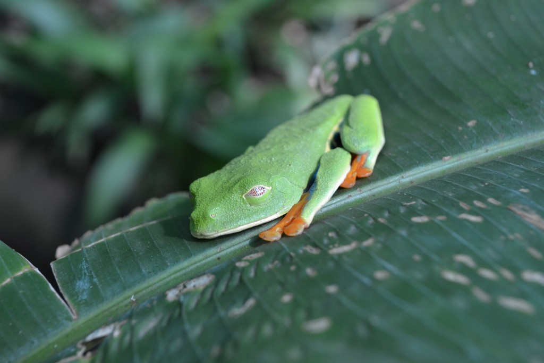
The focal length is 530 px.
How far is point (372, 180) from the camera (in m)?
0.118
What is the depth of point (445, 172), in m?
0.117
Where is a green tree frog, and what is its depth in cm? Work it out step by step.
Pixel: (290, 171)
Endpoints: (190, 231), (380, 116)
Size in the image = sqrt((380 - 190)**2 + (231 - 116)**2) = 222 px
Physical size ~ 5.0 cm
Distance = focal length * physical size / size in the image = 530 * 5.0 / 222 = 11.9 cm
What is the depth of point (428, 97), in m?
0.133
